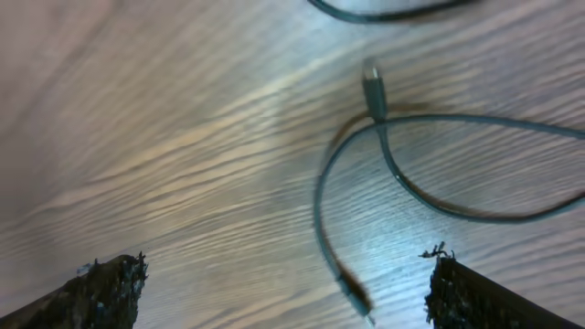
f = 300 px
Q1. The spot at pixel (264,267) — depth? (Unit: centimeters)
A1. roughly 25.4 cm

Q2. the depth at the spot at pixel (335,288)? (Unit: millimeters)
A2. roughly 245 mm

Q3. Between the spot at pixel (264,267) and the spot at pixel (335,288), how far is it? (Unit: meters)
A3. roughly 0.062 m

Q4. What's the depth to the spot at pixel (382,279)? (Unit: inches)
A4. roughly 9.1 in

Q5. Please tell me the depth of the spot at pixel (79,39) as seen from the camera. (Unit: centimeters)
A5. roughly 22.2 cm

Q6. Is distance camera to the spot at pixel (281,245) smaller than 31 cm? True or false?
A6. true

